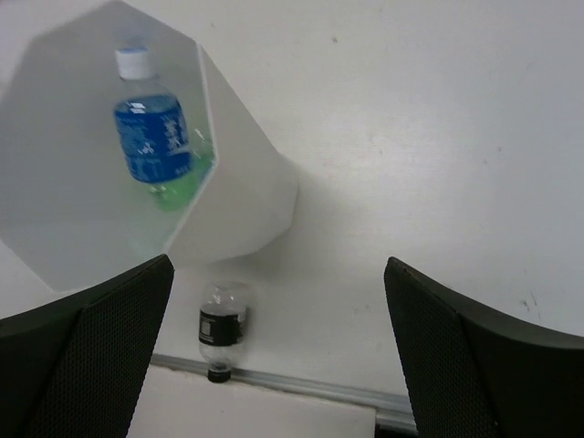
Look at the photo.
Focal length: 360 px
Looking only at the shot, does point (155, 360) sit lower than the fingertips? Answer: Yes.
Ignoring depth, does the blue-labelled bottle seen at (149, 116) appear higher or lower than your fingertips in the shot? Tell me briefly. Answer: The blue-labelled bottle seen at (149, 116) is higher in the shot.
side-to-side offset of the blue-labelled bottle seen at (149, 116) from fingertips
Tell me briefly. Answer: For the blue-labelled bottle seen at (149, 116): 120 millimetres left.
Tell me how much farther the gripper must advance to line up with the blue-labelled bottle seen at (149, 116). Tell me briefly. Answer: 188 millimetres.
